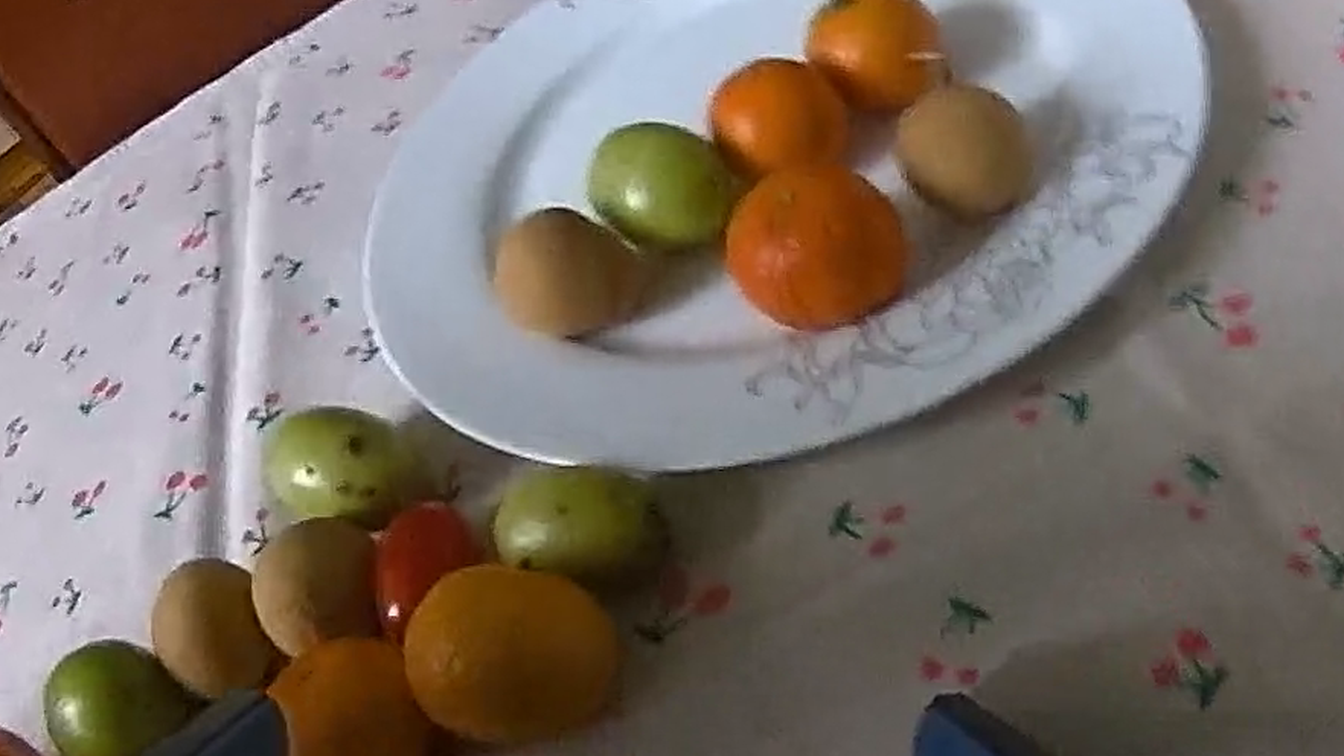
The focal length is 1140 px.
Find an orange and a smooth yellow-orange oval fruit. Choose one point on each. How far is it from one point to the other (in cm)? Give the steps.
Orange: pixel (812, 240), depth ~ 20.0 cm
Smooth yellow-orange oval fruit: pixel (508, 653), depth ~ 17.5 cm
Difference across the image ~ 8.7 cm
Depth difference = 20.0 - 17.5 = 2.5 cm
Straight-line distance = sqrt(difference across the image**2 + depth difference**2) = sqrt(8.7**2 + 2.5**2) = 9.1 cm
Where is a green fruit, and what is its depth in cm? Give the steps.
Position in the image: (660, 185)
Edge pixels: (636, 244), (685, 129)
Span in the image = sqrt((685 - 636)**2 + (244 - 129)**2) = 125 px
True span ~ 2.7 cm
Distance from the camera = focal length * true span / span in the image = 1140 * 2.7 / 125 = 24.6 cm
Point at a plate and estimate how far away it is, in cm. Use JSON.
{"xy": [1058, 12], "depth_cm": 24.1}
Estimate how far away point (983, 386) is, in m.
0.197
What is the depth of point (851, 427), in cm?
18.9
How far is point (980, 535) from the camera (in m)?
0.178
